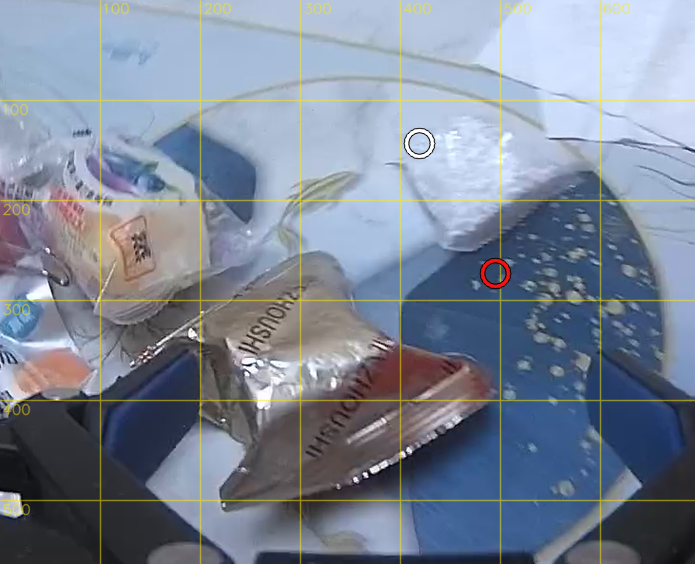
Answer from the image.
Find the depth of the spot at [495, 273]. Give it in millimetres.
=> That's 275 millimetres.
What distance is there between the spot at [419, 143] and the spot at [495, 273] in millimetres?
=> Straight line: 62 millimetres.
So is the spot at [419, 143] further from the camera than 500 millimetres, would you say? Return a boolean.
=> false
